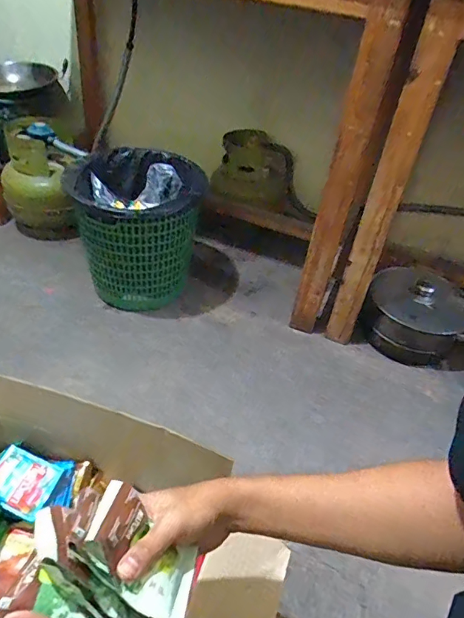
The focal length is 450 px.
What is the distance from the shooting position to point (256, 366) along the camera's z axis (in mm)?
1082

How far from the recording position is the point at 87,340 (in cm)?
108.8

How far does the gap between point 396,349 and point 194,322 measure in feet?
1.698

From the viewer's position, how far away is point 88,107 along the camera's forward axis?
1.778m

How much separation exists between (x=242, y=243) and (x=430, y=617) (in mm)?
1017

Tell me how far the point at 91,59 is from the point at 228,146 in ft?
2.205

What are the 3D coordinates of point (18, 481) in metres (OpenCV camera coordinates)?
(-0.292, 0.236, 0.618)

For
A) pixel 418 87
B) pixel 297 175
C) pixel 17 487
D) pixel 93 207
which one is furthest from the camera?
pixel 297 175

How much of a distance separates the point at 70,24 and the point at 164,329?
1.168m

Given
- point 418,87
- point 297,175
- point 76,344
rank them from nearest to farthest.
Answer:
1. point 418,87
2. point 76,344
3. point 297,175

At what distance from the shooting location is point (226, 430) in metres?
0.947

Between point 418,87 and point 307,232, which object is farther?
point 307,232

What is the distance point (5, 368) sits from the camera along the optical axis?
3.189 ft

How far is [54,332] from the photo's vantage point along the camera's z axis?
1096mm

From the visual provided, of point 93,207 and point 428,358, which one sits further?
point 428,358

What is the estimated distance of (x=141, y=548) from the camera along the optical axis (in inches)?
14.21

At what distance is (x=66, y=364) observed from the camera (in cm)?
101.9

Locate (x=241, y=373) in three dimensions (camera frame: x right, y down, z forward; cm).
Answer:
(2.2, 15.0, 105.6)

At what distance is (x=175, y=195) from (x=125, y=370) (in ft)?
1.517

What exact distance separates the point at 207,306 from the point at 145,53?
911mm

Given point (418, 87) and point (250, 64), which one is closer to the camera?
point (418, 87)

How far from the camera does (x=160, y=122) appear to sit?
1.762m

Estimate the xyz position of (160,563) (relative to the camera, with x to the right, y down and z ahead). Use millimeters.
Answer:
(-59, 212, 375)
